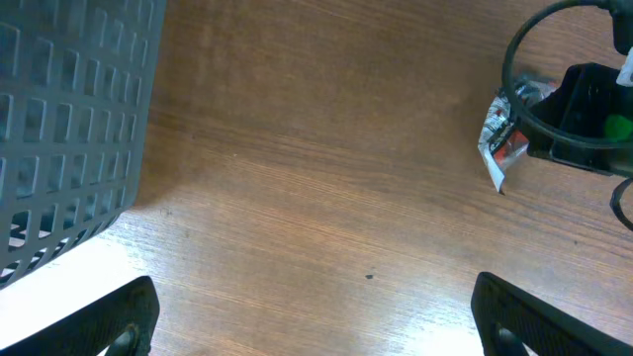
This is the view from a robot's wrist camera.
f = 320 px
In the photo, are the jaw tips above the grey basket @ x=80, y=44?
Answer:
no
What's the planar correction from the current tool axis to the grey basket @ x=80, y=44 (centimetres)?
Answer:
17 left and 6 up
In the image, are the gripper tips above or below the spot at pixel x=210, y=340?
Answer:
above
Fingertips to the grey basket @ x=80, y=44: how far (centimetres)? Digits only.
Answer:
25
